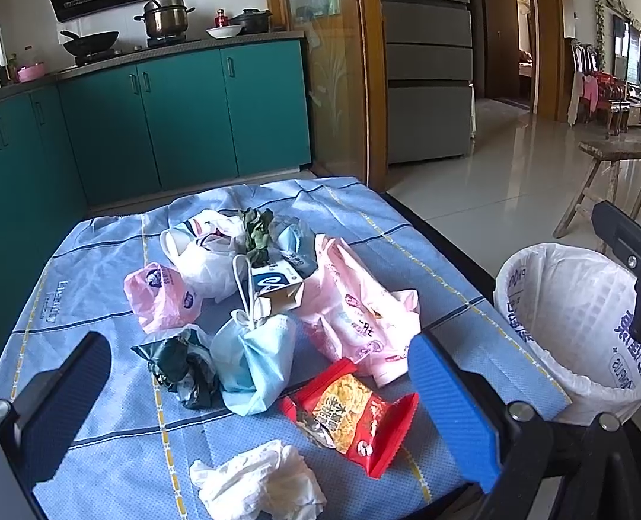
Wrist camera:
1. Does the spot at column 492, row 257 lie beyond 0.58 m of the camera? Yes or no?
Yes.
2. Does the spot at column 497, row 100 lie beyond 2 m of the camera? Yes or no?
Yes.
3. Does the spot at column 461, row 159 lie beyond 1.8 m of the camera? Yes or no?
Yes.
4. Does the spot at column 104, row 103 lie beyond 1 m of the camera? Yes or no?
Yes.
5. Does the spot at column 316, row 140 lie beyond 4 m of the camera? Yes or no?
No.
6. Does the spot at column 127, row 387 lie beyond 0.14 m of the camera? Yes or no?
Yes.
